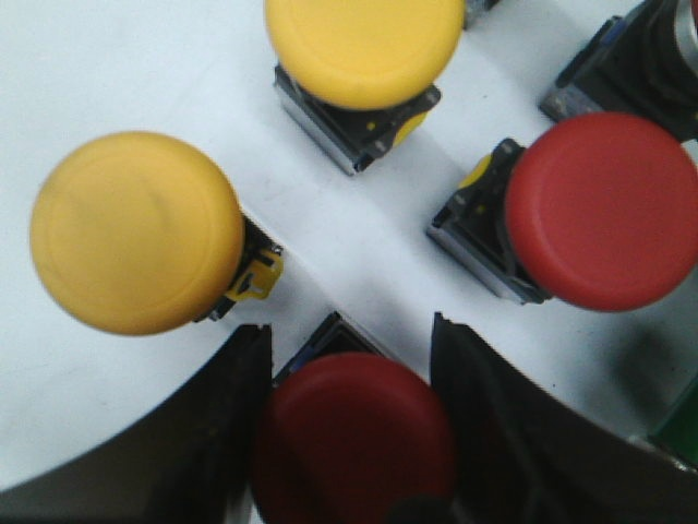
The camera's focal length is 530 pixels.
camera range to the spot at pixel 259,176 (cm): 17.4
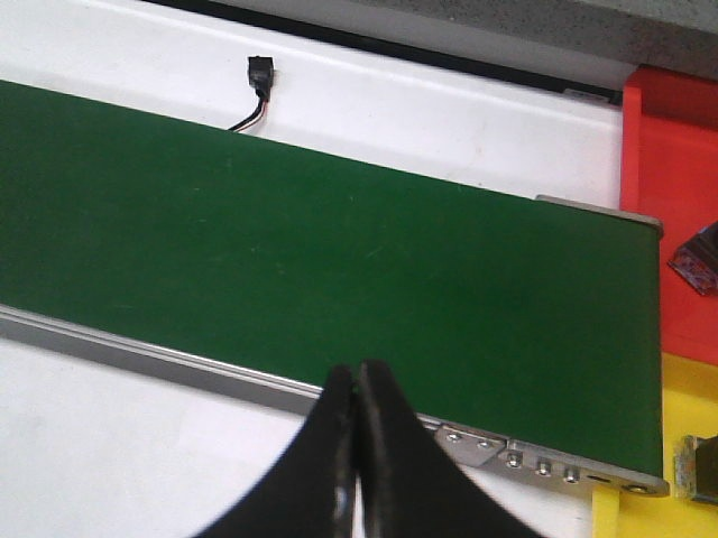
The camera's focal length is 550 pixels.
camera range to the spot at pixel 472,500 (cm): 6.7
